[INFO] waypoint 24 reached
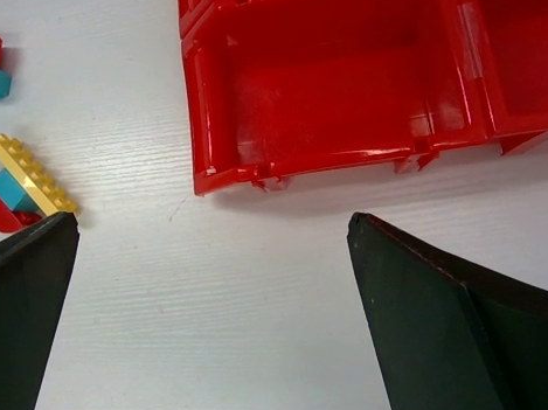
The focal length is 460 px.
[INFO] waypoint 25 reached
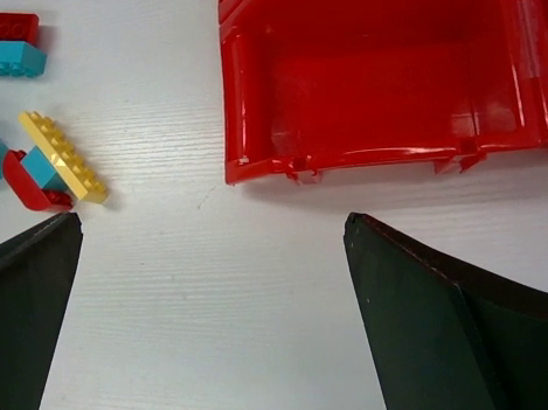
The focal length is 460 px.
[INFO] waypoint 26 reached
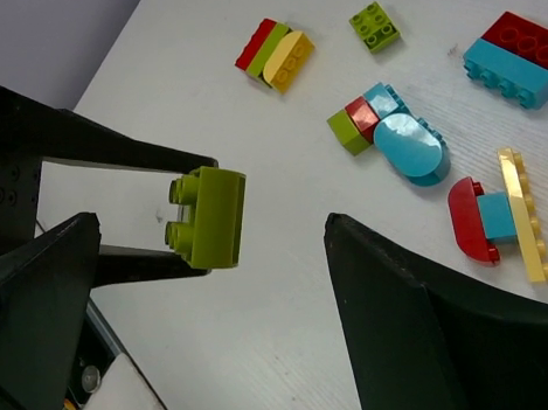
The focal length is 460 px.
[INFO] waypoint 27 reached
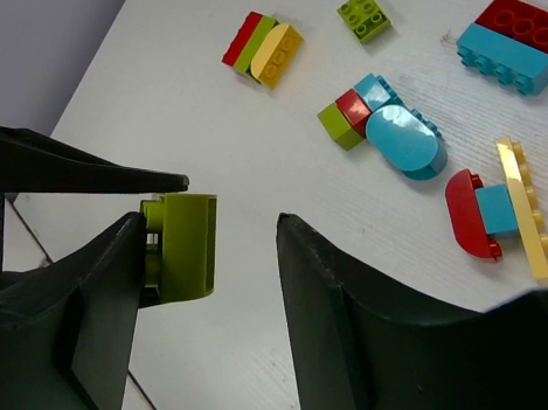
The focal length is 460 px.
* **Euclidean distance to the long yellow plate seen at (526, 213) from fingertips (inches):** 9.9
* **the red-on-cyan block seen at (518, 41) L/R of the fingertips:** right
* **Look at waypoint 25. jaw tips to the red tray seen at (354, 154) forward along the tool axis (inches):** 3.4
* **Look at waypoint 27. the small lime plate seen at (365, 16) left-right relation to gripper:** right
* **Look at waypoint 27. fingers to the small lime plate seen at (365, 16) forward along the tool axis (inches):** 11.6
